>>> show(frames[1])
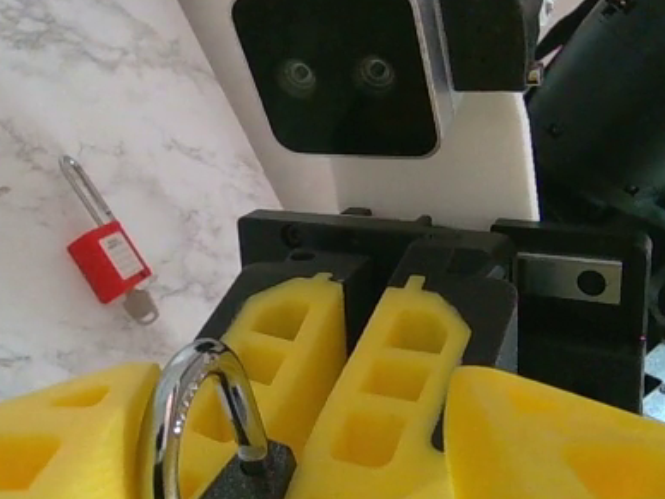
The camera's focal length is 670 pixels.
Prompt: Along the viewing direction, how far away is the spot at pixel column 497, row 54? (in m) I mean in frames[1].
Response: About 0.130 m from the camera.

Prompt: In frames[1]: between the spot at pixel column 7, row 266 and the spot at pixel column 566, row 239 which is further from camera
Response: Probably the spot at pixel column 7, row 266.

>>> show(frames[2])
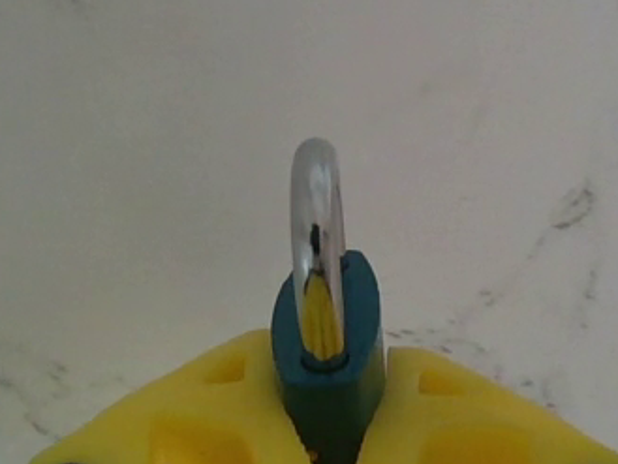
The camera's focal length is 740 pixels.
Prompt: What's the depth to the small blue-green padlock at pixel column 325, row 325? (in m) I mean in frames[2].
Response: That's 0.072 m.

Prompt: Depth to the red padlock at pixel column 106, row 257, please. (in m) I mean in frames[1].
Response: Maybe 0.421 m.

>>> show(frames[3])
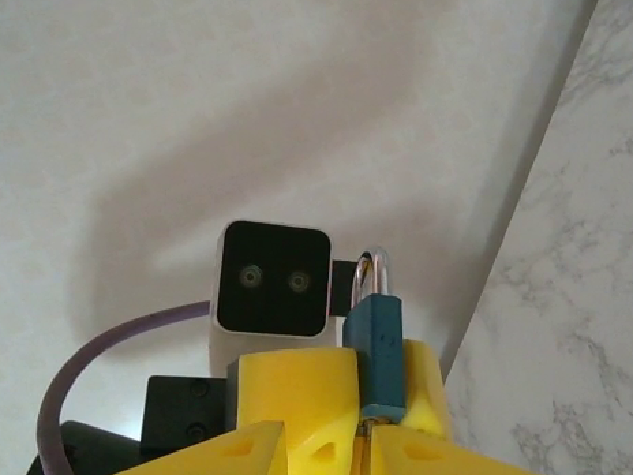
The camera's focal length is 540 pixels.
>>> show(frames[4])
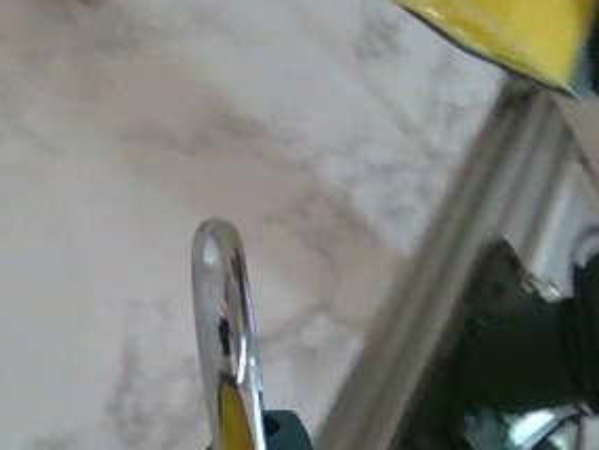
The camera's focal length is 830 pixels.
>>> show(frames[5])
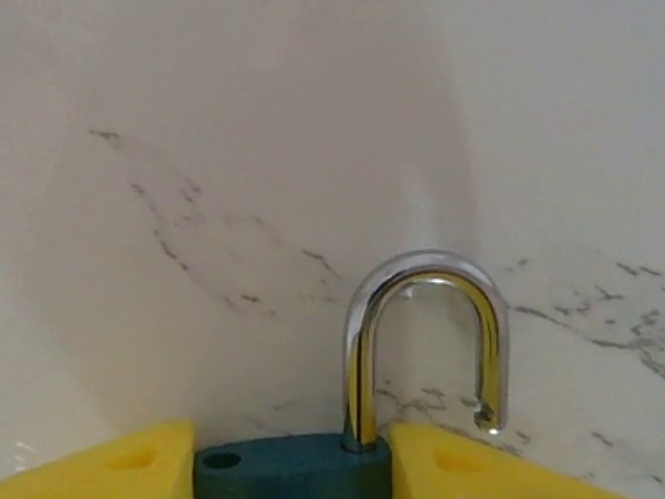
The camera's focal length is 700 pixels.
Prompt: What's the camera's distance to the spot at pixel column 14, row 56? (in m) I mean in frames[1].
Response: Its depth is about 0.467 m.

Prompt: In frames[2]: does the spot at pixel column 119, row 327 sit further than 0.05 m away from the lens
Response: Yes

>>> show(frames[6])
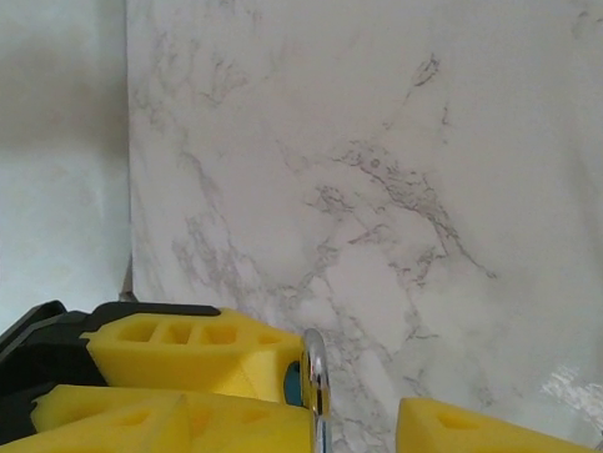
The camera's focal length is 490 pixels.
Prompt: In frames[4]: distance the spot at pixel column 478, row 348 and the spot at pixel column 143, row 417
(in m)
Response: The distance is about 0.231 m.

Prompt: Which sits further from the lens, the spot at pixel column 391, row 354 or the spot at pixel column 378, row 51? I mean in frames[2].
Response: The spot at pixel column 378, row 51 is farther.

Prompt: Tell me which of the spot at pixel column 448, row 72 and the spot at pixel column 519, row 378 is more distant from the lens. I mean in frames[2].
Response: The spot at pixel column 519, row 378, I'd say.

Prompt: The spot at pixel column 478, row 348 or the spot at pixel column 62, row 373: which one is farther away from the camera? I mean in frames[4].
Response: Looks like the spot at pixel column 478, row 348.

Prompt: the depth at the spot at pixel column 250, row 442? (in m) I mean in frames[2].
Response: Approximately 0.073 m.

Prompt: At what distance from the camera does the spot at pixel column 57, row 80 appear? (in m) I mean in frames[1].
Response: It's 0.502 m away.

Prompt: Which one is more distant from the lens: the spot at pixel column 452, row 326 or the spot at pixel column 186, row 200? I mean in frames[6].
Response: The spot at pixel column 186, row 200, by depth.

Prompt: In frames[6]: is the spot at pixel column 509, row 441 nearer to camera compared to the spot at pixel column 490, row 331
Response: Yes

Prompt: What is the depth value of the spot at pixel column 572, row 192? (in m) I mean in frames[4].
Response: Estimated at 0.697 m.

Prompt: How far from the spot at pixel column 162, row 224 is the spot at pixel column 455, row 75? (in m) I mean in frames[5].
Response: Around 0.041 m, point to point.

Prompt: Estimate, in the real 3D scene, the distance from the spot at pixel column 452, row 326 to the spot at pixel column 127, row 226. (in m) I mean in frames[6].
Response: Best guess: 0.584 m.

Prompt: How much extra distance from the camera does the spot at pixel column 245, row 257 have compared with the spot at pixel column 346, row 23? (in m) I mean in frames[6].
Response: It's 0.112 m deeper.

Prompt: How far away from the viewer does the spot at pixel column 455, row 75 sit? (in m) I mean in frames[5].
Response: Roughly 0.088 m from the viewpoint.

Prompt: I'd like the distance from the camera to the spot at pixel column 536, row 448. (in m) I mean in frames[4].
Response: About 0.496 m from the camera.

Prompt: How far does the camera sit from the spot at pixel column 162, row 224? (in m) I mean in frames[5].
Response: Estimated at 0.087 m.

